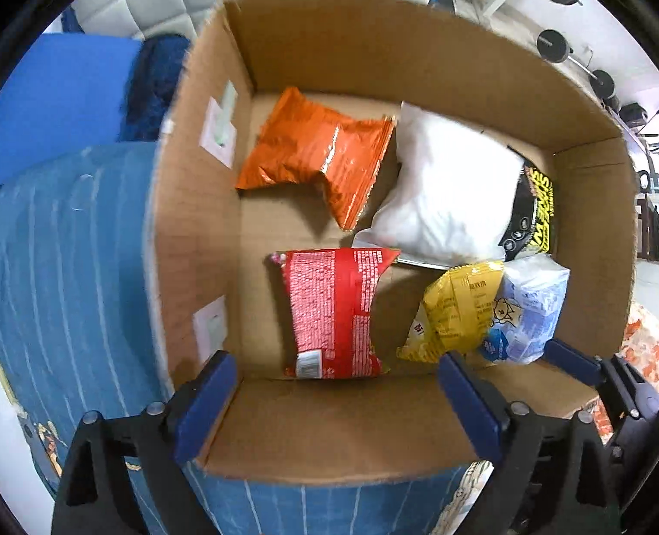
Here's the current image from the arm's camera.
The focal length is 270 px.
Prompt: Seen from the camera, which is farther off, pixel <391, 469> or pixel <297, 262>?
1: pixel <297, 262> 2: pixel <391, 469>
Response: 1

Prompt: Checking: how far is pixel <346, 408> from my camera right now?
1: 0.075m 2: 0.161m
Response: 2

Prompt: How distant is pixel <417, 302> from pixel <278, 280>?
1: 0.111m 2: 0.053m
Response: 1

